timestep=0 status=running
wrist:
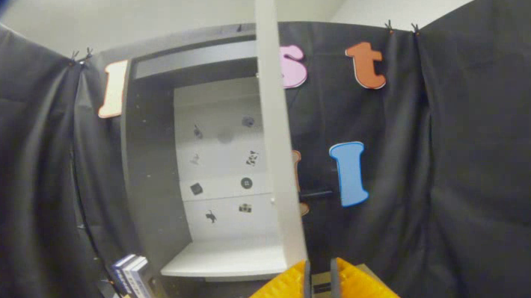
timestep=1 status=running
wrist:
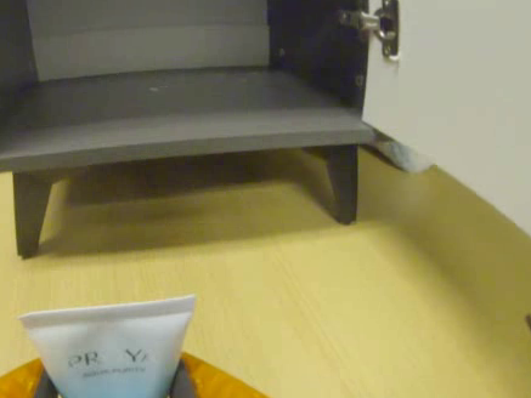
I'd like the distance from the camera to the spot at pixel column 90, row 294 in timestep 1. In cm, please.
30.1 cm
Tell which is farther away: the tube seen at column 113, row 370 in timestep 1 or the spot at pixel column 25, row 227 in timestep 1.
the spot at pixel column 25, row 227 in timestep 1
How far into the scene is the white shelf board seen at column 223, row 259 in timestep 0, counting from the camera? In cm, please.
58.7 cm
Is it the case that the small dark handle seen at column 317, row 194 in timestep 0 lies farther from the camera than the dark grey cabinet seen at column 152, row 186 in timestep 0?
yes
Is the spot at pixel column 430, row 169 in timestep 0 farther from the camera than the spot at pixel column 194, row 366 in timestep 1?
yes
